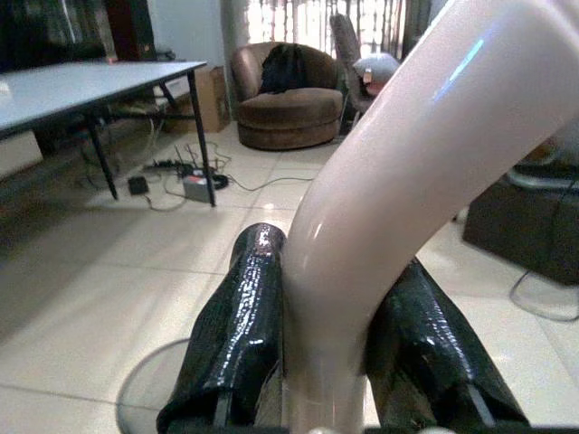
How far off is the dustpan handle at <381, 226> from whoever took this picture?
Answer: 5.9 cm.
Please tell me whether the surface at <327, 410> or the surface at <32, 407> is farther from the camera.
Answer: The surface at <32, 407>.
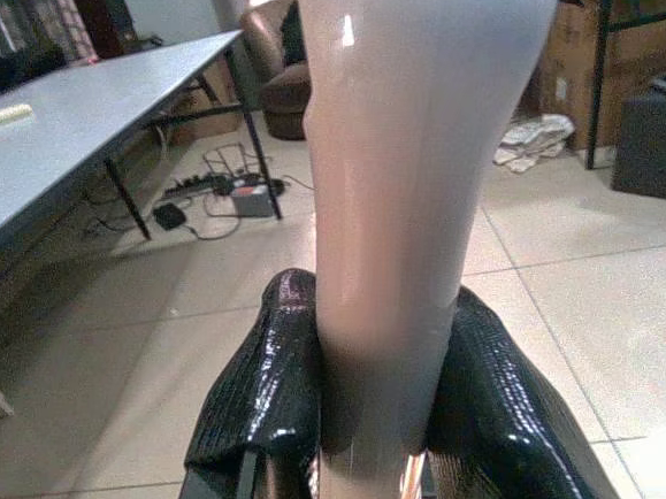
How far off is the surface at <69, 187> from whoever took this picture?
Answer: 53.0 cm.
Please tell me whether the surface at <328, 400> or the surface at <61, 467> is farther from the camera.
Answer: The surface at <61, 467>.
